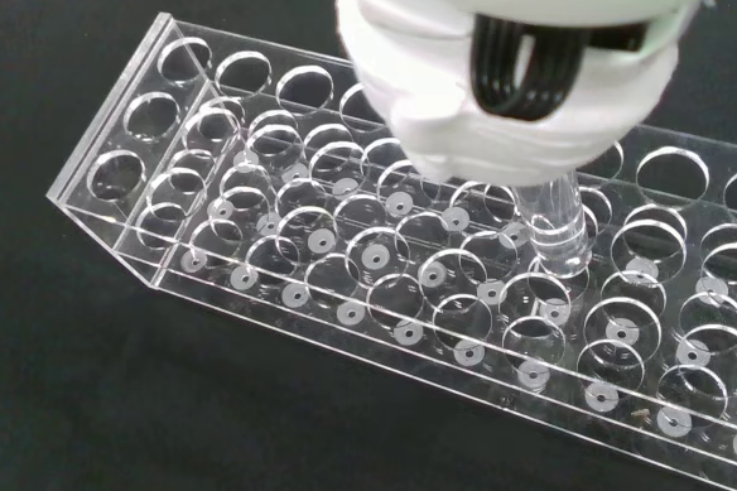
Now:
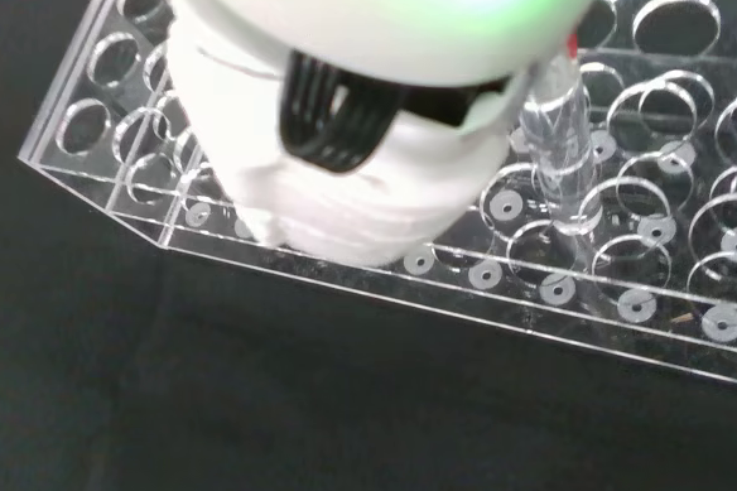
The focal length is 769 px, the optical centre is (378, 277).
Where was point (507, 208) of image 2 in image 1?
[492, 294]
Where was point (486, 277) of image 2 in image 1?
[469, 355]
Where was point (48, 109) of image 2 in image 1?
[82, 153]
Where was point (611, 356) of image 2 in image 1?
[572, 437]
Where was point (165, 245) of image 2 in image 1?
[156, 286]
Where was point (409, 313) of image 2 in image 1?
[393, 380]
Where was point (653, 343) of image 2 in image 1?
[613, 432]
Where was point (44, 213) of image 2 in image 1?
[28, 239]
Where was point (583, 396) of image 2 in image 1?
[548, 473]
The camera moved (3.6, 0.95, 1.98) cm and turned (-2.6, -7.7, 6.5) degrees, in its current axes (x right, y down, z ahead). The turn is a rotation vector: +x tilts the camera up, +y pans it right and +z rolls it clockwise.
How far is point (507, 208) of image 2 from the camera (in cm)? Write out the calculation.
In image 1: (492, 294)
Lens distortion: small
With the camera's turn undone = (492, 294) rotated by (2.6, 7.7, -6.5) degrees = (600, 240)
Parallax in x = 600 - 507 = 93 px
Pixels from centre = 600 - 378 = 222 px
Depth = (focal length × move right - pixels from centre × move ahead) / parallax = (769 × 3.6 - 222 × 1.98) / 93 = (2768.4 - 439.56) / 93 = 2328.84 / 93 = 25.0 cm
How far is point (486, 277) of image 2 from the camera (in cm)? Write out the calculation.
In image 1: (469, 355)
Lens distortion: small
With the camera's turn undone = (469, 355) rotated by (2.6, 7.7, -6.5) degrees = (582, 304)
Parallax in x = 582 - 486 = 96 px
Pixels from centre = 582 - 378 = 204 px
Depth = (focal length × move right - pixels from centre × move ahead) / parallax = (769 × 3.6 - 204 × 1.98) / 96 = (2768.4 - 403.92) / 96 = 2364.48 / 96 = 24.6 cm
